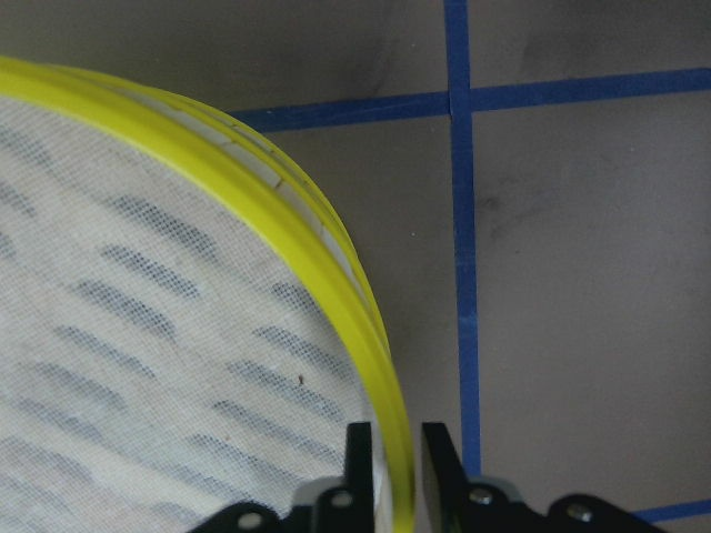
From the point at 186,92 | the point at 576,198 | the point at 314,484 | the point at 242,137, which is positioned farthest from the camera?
the point at 576,198

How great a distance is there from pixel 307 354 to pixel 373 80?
5.01 inches

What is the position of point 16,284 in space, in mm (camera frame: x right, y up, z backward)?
(-99, -6, -146)

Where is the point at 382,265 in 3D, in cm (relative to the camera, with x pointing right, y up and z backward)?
(1.0, -0.1, -24.3)

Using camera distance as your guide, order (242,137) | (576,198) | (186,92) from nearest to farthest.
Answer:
(242,137) < (186,92) < (576,198)

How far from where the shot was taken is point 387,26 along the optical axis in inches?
8.55

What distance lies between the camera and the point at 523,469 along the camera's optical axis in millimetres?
280

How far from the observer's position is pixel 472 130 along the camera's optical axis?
0.23m

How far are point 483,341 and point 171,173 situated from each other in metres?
0.18

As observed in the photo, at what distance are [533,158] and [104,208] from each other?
181mm

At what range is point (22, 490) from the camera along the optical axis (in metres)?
0.16

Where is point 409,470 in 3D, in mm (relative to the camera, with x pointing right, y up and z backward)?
(13, -58, -143)

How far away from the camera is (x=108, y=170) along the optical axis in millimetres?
135

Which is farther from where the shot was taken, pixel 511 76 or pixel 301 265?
pixel 511 76

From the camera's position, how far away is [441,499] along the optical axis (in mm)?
122

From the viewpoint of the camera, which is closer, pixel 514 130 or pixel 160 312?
pixel 160 312

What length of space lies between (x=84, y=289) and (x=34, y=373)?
3.2 cm

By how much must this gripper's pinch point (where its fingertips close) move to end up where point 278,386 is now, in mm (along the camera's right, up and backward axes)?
(-37, 21, -2)

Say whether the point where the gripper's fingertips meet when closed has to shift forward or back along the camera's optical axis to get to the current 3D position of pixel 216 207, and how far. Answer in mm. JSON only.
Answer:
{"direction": "back", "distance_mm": 21}

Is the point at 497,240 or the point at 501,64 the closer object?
the point at 501,64

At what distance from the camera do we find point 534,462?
0.28 meters

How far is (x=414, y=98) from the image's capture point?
0.740 ft

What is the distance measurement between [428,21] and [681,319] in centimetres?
19.7

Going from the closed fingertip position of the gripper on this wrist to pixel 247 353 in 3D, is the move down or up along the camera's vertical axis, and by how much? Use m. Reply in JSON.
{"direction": "up", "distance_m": 0.032}

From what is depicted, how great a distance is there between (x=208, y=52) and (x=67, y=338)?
12.8 cm

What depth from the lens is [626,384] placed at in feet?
0.89

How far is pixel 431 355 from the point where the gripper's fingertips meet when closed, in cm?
10.2
